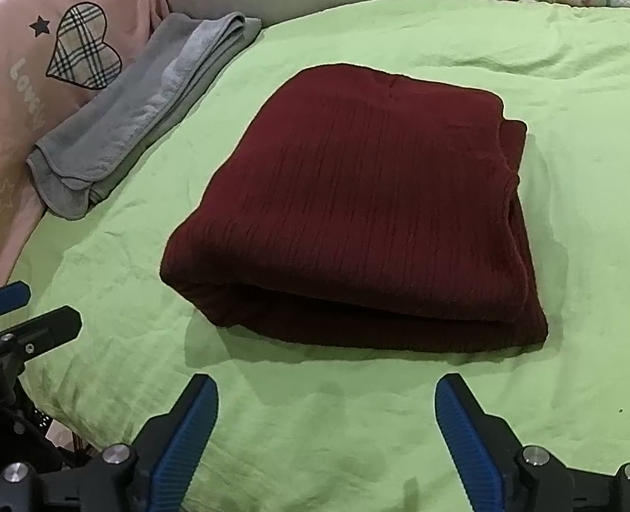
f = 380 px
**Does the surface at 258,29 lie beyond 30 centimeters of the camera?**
yes

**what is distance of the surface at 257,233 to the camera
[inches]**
The depth is 7.6 inches.

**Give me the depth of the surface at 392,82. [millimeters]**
The camera is 322 millimeters from the surface at 392,82.

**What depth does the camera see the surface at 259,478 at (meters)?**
I'd say 0.184 meters.

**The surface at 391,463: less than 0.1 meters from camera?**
no

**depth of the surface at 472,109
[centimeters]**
Approximately 25.1 centimeters.

